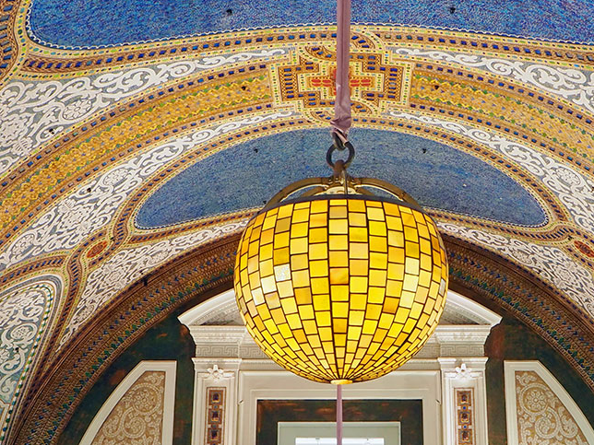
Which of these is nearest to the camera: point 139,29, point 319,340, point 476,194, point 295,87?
point 319,340

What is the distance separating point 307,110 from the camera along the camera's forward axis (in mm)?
7983

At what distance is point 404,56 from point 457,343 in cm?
435

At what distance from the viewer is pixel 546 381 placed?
34.6 ft

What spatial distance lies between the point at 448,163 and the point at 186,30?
3140 mm

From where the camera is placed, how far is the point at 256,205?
10.2 m

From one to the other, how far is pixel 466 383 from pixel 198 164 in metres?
3.69

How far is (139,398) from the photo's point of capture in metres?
10.7

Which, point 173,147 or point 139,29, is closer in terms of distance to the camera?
point 139,29

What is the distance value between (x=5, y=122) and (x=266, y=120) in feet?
6.97

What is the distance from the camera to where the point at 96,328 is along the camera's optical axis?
10.7 meters

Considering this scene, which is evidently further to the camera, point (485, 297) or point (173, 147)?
point (485, 297)

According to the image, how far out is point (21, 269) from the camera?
28.5ft

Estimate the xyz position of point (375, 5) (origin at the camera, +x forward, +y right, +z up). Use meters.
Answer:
(6.30, 0.48, 1.32)

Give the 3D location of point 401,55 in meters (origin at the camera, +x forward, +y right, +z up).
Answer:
(7.02, 0.71, 1.13)

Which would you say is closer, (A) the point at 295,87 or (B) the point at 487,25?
(B) the point at 487,25

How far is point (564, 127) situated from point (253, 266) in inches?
176

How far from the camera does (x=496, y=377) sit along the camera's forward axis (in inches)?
416

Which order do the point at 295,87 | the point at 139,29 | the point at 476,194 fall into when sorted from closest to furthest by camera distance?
the point at 139,29
the point at 295,87
the point at 476,194

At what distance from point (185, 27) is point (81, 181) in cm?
201

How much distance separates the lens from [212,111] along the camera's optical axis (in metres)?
7.65

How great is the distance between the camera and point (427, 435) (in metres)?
10.4

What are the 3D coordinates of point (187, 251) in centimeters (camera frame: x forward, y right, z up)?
(1085, -112, -29)
